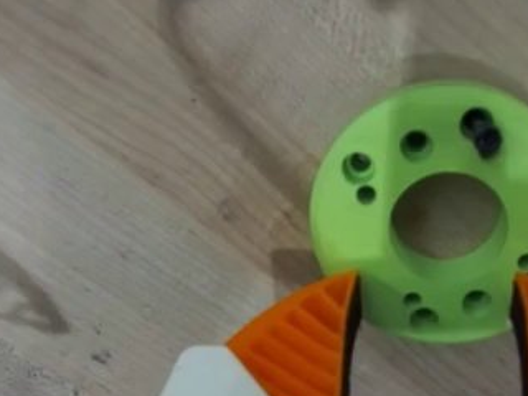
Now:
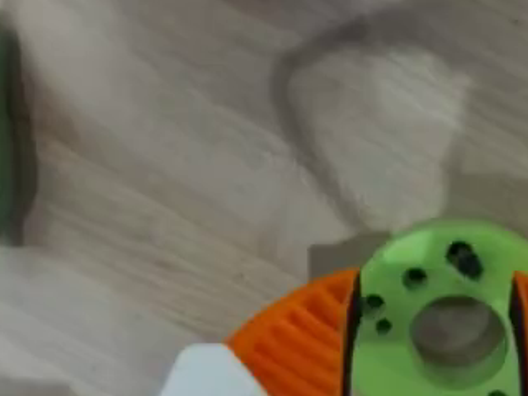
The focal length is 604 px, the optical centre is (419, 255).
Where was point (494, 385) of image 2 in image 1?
[477, 282]
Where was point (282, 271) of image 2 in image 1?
[248, 105]
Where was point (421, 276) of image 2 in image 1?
[423, 142]
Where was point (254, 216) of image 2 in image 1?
[223, 26]
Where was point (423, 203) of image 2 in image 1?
[438, 55]
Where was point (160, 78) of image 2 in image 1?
out of view
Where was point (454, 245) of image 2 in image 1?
[471, 112]
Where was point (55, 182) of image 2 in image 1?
out of view
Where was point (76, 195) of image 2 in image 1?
out of view
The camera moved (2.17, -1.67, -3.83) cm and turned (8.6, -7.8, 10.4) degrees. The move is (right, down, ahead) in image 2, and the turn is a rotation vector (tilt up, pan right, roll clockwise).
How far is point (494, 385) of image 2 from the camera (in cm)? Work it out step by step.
Match in image 1: (477, 282)
Lens distortion: small
Corrected for the turn = (477, 282) rotated by (-8.6, 7.8, -10.4) degrees = (576, 356)
Shift in x = 576 - 494 = 82 px
Pixels from centre = 576 - 419 = 157 px
Depth = (focal length × move right - pixels from centre × move ahead) / shift = (604 × 2.17 - 157 × (-3.83)) / 82 = (1310.68 - (-601.31)) / 82 = 1911.99 / 82 = 23.3 cm
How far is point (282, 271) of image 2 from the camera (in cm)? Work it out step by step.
Match in image 1: (248, 105)
Lens distortion: small
Corrected for the turn = (248, 105) rotated by (-8.6, 7.8, -10.4) degrees = (322, 225)
Shift in y = 225 - 271 = -46 px
Pixels from centre = 225 - 255 = -30 px
Depth = (focal length × move down - pixels from centre × move ahead) / shift = (604 × (-1.67) - (-30) × (-3.83)) / (-46) = (-1008.68 - 114.9) / (-46) = -1123.58 / (-46) = 24.4 cm
